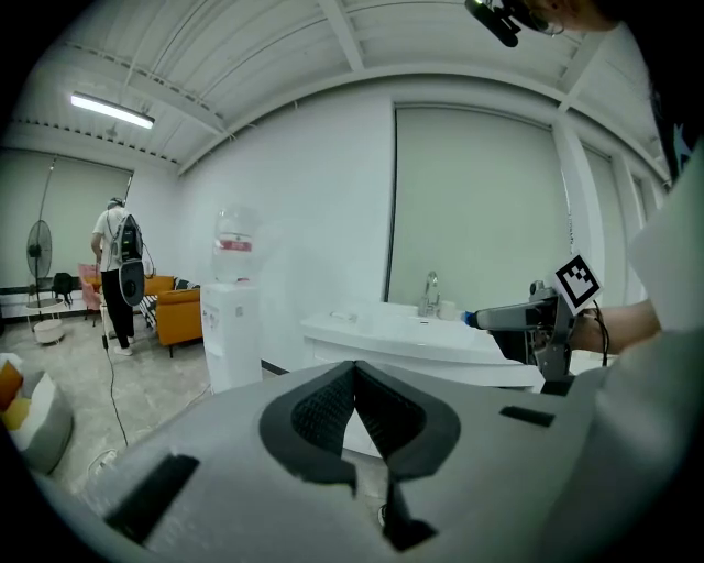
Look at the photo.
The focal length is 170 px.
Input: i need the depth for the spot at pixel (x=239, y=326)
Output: ~87.7 centimetres
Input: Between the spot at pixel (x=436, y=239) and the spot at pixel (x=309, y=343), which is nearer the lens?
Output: the spot at pixel (x=309, y=343)
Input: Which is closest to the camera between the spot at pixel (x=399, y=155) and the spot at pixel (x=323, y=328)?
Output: the spot at pixel (x=323, y=328)
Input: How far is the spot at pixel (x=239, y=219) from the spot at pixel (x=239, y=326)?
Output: ~64.0 centimetres
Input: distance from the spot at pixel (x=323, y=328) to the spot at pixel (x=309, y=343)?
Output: ~11.0 centimetres
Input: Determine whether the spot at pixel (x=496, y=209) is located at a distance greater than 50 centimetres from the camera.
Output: yes
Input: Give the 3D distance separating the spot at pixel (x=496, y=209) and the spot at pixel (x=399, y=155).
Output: ~82.4 centimetres
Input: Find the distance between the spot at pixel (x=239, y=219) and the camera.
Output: ~84.1 centimetres
